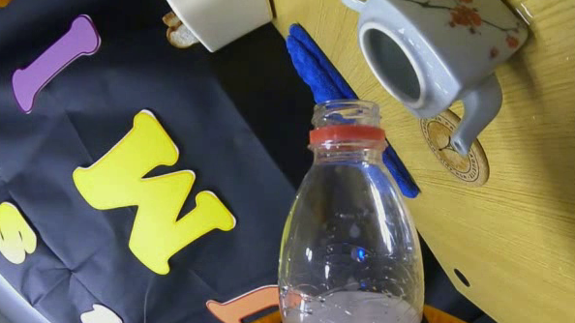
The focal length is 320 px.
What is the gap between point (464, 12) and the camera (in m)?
0.094

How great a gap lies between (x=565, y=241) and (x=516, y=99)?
0.130 m

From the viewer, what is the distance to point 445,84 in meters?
0.098

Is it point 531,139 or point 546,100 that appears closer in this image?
point 546,100

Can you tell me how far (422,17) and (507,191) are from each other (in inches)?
7.35

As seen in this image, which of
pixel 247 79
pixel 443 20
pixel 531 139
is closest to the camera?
pixel 443 20

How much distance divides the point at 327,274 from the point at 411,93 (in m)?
0.091

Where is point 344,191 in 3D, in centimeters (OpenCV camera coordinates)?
(1.8, 1.1, 9.7)

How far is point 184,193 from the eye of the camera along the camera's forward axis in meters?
0.636

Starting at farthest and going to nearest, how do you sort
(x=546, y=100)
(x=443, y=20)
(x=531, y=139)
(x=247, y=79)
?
1. (x=247, y=79)
2. (x=531, y=139)
3. (x=546, y=100)
4. (x=443, y=20)

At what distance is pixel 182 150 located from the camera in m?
0.623

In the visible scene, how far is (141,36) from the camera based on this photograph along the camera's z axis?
58.5cm

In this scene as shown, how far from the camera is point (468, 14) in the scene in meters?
0.094

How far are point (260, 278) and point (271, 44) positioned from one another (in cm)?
58.3

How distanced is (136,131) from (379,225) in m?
0.647

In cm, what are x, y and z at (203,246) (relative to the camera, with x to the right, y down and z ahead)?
(-19.7, 21.1, 66.6)

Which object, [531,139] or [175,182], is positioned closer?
[531,139]

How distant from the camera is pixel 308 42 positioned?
44.8cm

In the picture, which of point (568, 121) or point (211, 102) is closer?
point (568, 121)

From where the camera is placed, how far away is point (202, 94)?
0.605m

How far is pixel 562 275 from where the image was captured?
16.6cm

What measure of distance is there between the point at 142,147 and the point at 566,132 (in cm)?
68.8

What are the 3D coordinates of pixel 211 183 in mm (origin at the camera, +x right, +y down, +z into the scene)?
(-159, 49, 631)
